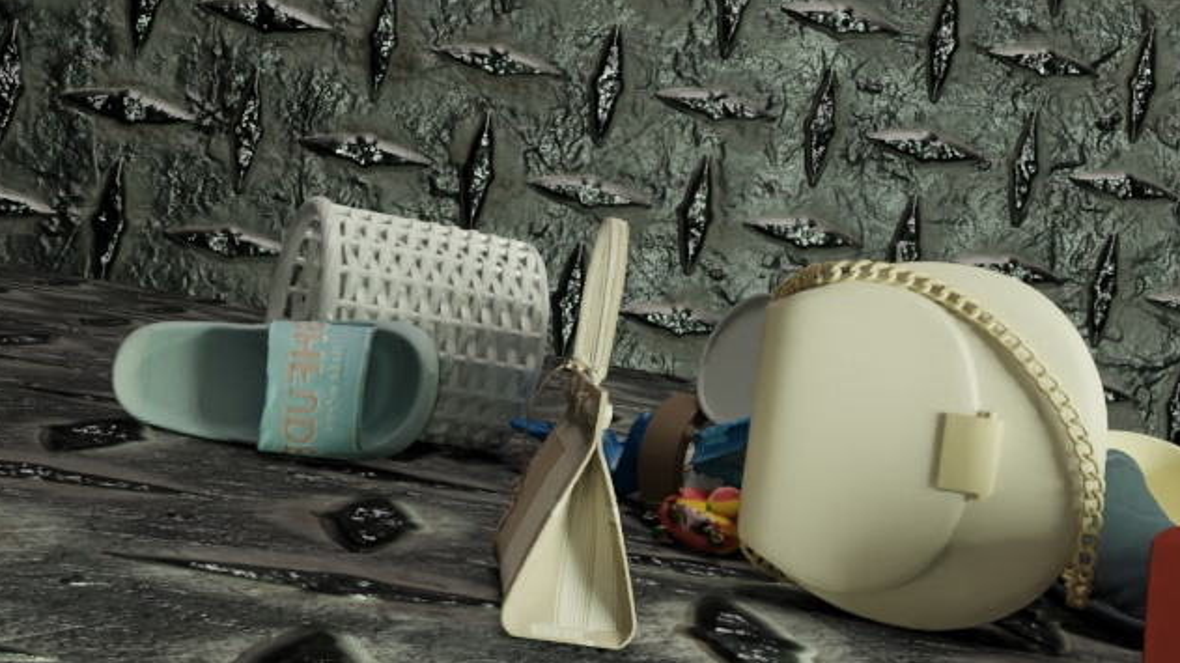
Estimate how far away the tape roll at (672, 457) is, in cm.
125.0
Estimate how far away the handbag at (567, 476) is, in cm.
86.2
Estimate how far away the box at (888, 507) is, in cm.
118.1
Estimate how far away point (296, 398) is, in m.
1.196
